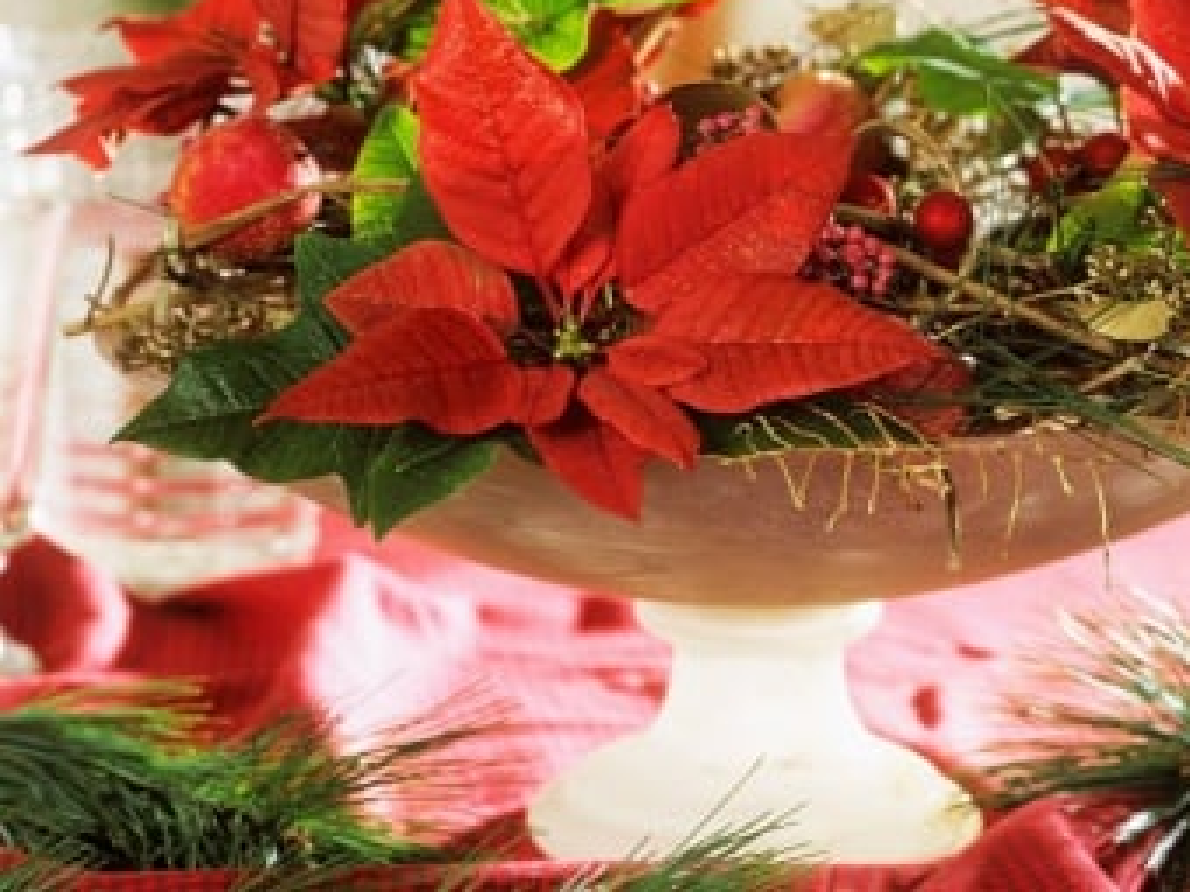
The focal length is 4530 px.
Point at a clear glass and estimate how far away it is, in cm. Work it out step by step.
Location: (127, 477)
Endpoints: (99, 50), (183, 582)
Apparent span = sqrt((183 - 99)**2 + (582 - 50)**2) = 539 px
Physical span ~ 17.4 cm
Distance = focal length * physical span / apparent span = 4530 * 17.4 / 539 = 146.2 cm
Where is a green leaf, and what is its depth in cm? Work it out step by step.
Location: (295, 446)
Endpoints: (183, 362), (467, 480)
Apparent span = sqrt((467 - 183)**2 + (480 - 362)**2) = 308 px
Physical span ~ 7.4 cm
Distance = focal length * physical span / apparent span = 4530 * 7.4 / 308 = 108.8 cm
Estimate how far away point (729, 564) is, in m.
1.134
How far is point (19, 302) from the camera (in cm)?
132.6
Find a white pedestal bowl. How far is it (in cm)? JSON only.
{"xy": [806, 599], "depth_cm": 116.5}
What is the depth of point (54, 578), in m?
1.380
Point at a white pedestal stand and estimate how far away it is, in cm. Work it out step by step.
Location: (757, 753)
Endpoints: (547, 785), (957, 785)
Apparent span = 957 - 547 = 410 px
Physical span ~ 10.9 cm
Distance = focal length * physical span / apparent span = 4530 * 10.9 / 410 = 120.4 cm
